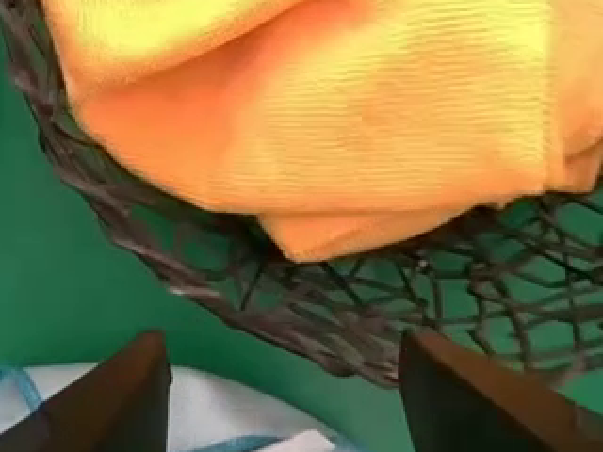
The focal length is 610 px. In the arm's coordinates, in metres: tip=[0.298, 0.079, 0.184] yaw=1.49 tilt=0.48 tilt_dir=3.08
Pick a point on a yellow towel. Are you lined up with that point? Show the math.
Yellow towel: at (353, 80)
Spot straight below the gripper: (250, 352)
Offset right in the picture ≈ 0.030 m
Offset up in the picture ≈ 0.089 m
Picture right, in the arm's axes = (cos(yaw), sin(yaw)) = (cos(1.49), sin(1.49)) = (0.081, 0.997)
Picture up, in the arm's axes = (-sin(yaw), cos(yaw)) = (-0.997, 0.081)
Move = offset right × picture right + offset up × picture up = 0.030 × (0.081, 0.997) + 0.089 × (-0.997, 0.081) = (-0.086, 0.037) m
Goal = tip + move = (0.298, 0.079) + (-0.086, 0.037) = (0.212, 0.116) m
Distance to move = √((-0.086)² + 0.037²) = 0.094 m
Lined up (within 0.02 m)? 0.094 ≥ 0.02, so no
